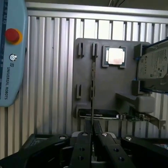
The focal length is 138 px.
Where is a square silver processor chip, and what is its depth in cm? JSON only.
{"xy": [115, 56], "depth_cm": 36.1}
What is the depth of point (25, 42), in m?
0.33
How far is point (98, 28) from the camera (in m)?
0.38
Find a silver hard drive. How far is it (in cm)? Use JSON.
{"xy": [158, 68], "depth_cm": 28.3}
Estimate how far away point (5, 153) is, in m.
0.38
